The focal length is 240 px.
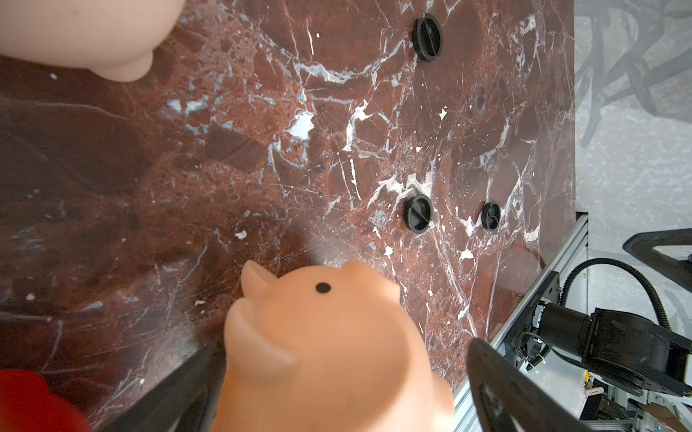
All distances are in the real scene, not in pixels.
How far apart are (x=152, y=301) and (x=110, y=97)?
96mm

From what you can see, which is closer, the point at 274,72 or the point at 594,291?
the point at 274,72

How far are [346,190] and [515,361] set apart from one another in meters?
0.416

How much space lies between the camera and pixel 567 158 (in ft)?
1.535

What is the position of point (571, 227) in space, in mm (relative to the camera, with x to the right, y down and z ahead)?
(484, 24, 517)

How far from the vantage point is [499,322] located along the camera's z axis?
363mm

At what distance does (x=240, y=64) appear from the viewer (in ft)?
0.464

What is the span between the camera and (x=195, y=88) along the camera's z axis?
13.0 cm

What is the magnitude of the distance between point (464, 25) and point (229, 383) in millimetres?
339

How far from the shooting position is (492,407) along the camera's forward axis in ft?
0.267

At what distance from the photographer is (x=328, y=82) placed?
0.173 meters

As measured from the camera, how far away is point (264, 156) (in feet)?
0.502

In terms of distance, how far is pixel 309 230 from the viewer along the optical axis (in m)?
0.176

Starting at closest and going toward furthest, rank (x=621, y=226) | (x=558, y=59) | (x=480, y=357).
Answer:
(x=480, y=357) → (x=558, y=59) → (x=621, y=226)

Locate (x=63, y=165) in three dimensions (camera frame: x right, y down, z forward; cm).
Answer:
(-12.4, -2.1, 10.6)

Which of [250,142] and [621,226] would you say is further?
[621,226]

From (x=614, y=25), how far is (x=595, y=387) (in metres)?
0.912

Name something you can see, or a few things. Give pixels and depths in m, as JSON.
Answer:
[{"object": "pig", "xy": [332, 346], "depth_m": 0.089}]
